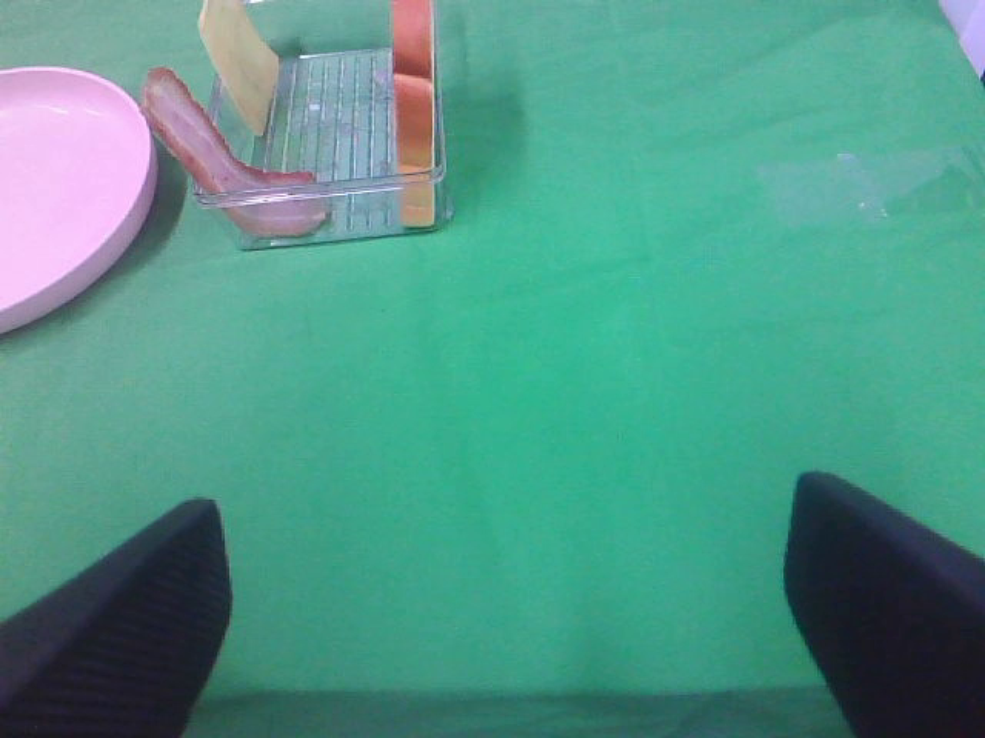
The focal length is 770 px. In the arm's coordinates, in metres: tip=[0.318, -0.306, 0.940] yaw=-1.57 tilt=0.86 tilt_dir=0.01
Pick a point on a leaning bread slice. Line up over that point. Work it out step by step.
Leaning bread slice: at (411, 108)
Spot straight below the gripper: (486, 671)
Error right in the picture ≈ -0.034 m
Error up in the picture ≈ 0.242 m
Picture right, in the arm's axes = (cos(yaw), sin(yaw)) = (cos(-1.57), sin(-1.57)) = (0.001, -1.000)
Picture up, in the arm's axes = (-sin(yaw), cos(yaw)) = (1.000, 0.001)
Move = error right · picture right + error up · picture up = -0.034 · (0.001, -1.000) + 0.242 · (1.000, 0.001) = (0.242, 0.034) m
New position = tip + move = (0.318, -0.306) + (0.242, 0.034) = (0.560, -0.272) m
Distance to move = √(0.242² + 0.034²) = 0.244 m
Lined up already (within 0.02 m)? 0.244 ≥ 0.02, so no
